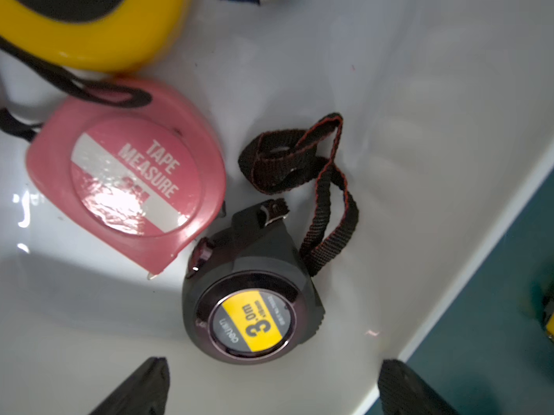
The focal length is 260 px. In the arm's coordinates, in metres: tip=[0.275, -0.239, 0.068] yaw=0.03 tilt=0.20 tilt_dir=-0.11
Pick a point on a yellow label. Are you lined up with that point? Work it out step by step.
Yellow label: at (245, 307)
Going straight down, the gripper lands at: (266, 331)
Gap right in the image ~ -0.009 m
Gap up in the image ~ 0.013 m
Image right, in the arm's axes = (cos(yaw), sin(yaw)) = (cos(0.03), sin(0.03)) = (1.000, 0.030)
Image up, in the arm's axes = (-sin(yaw), cos(yaw)) = (-0.030, 1.000)
Move = gap right * image right + gap up * image up = -0.009 * (1.000, 0.030) + 0.013 * (-0.030, 1.000) = (-0.009, 0.013) m
New position = tip + move = (0.275, -0.239) + (-0.009, 0.013) = (0.266, -0.226) m
Length of the move = sqrt((-0.009)**2 + 0.013**2) = 0.016 m
Lined up (within 0.02 m)? 0.016 < 0.02, so yes
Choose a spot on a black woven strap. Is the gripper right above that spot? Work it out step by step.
Black woven strap: at (279, 160)
Going straight down, the gripper lands at: (266, 331)
Gap right in the image ~ 0.011 m
Gap up in the image ~ 0.062 m
Image right, in the arm's axes = (cos(yaw), sin(yaw)) = (cos(0.03), sin(0.03)) = (1.000, 0.030)
Image up, in the arm's axes = (-sin(yaw), cos(yaw)) = (-0.030, 1.000)
Move = gap right * image right + gap up * image up = 0.011 * (1.000, 0.030) + 0.062 * (-0.030, 1.000) = (0.009, 0.062) m
New position = tip + move = (0.275, -0.239) + (0.009, 0.062) = (0.284, -0.177) m
Length of the move = sqrt(0.009**2 + 0.062**2) = 0.063 m
Lined up (within 0.02 m)? 0.063 >= 0.02, so no
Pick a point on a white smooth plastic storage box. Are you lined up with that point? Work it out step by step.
White smooth plastic storage box: at (467, 88)
Going straight down, the gripper lands at: (266, 331)
Gap right in the image ~ 0.068 m
Gap up in the image ~ 0.086 m
Image right, in the arm's axes = (cos(yaw), sin(yaw)) = (cos(0.03), sin(0.03)) = (1.000, 0.030)
Image up, in the arm's axes = (-sin(yaw), cos(yaw)) = (-0.030, 1.000)
Move = gap right * image right + gap up * image up = 0.068 * (1.000, 0.030) + 0.086 * (-0.030, 1.000) = (0.065, 0.088) m
New position = tip + move = (0.275, -0.239) + (0.065, 0.088) = (0.340, -0.151) m
Length of the move = sqrt(0.065**2 + 0.088**2) = 0.109 m
Lined up (within 0.02 m)? 0.109 >= 0.02, so no
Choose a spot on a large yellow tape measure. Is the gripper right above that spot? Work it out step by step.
Large yellow tape measure: at (108, 36)
Going straight down, the gripper lands at: (266, 331)
Gap right in the image ~ -0.038 m
Gap up in the image ~ 0.098 m
Image right, in the arm's axes = (cos(yaw), sin(yaw)) = (cos(0.03), sin(0.03)) = (1.000, 0.030)
Image up, in the arm's axes = (-sin(yaw), cos(yaw)) = (-0.030, 1.000)
Move = gap right * image right + gap up * image up = -0.038 * (1.000, 0.030) + 0.098 * (-0.030, 1.000) = (-0.041, 0.097) m
New position = tip + move = (0.275, -0.239) + (-0.041, 0.097) = (0.234, -0.142) m
Length of the move = sqrt((-0.041)**2 + 0.097**2) = 0.105 m
Lined up (within 0.02 m)? 0.105 >= 0.02, so no
